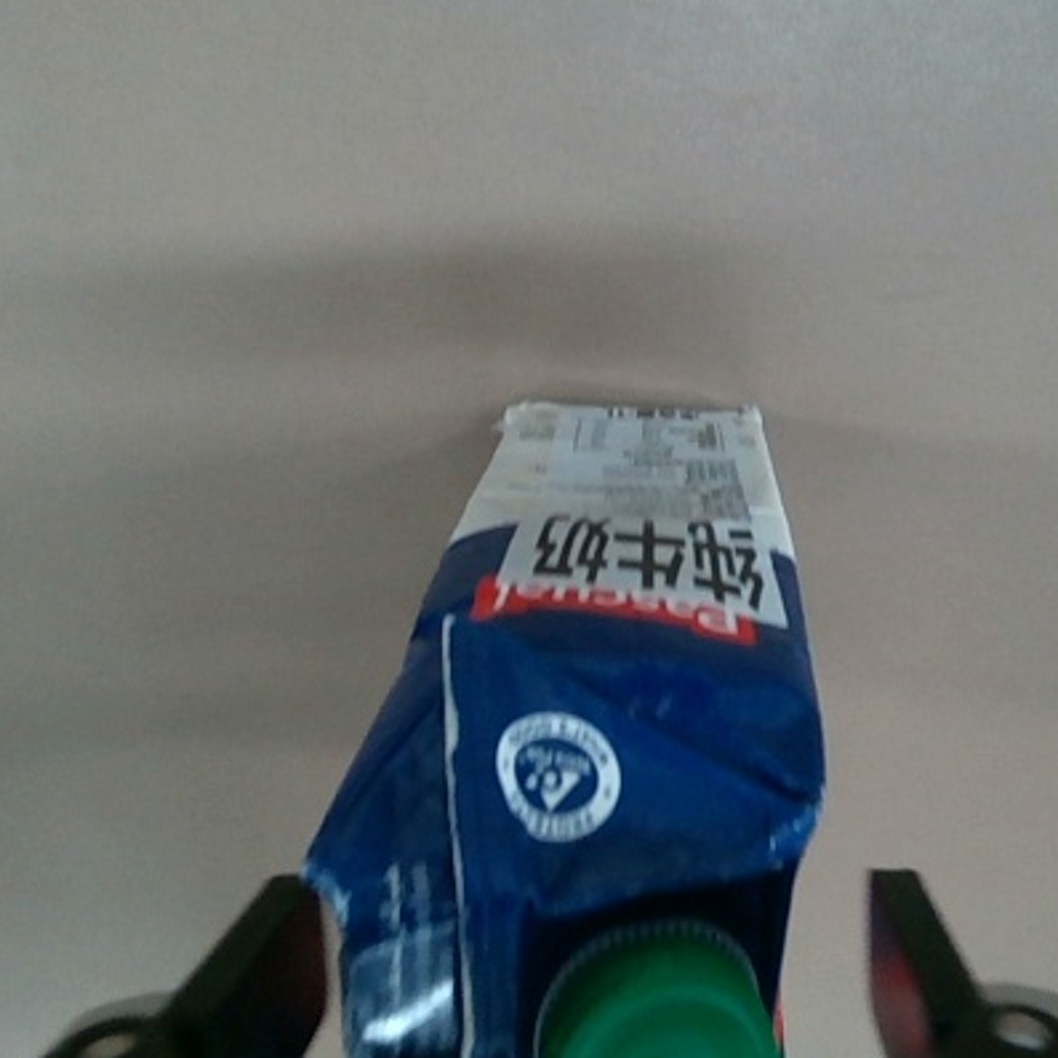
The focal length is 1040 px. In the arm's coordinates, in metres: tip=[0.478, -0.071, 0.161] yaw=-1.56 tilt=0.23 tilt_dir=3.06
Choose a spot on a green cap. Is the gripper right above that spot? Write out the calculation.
Green cap: pixel (656, 1038)
Where the gripper would land: (593, 896)
Offset right in the image ≈ 0.011 m
Offset up in the image ≈ 0.008 m, ignoring height (the point only appears below the landing spot because of the viewpoint)
Image right, in the arm's axes = (cos(yaw), sin(yaw)) = (cos(-1.56), sin(-1.56)) = (0.011, -1.000)
Image up, in the arm's axes = (-sin(yaw), cos(yaw)) = (1.000, 0.011)
Move = offset right * image right + offset up * image up = 0.011 * (0.011, -1.000) + 0.008 * (1.000, 0.011) = (0.008, -0.011) m
Target = tip + move = (0.478, -0.071) + (0.008, -0.011) = (0.486, -0.082) m
Length of the move = sqrt(0.008^2 + (-0.011)^2) = 0.014 m
Lined up (within 0.02 m)? 0.014 < 0.02, so yes
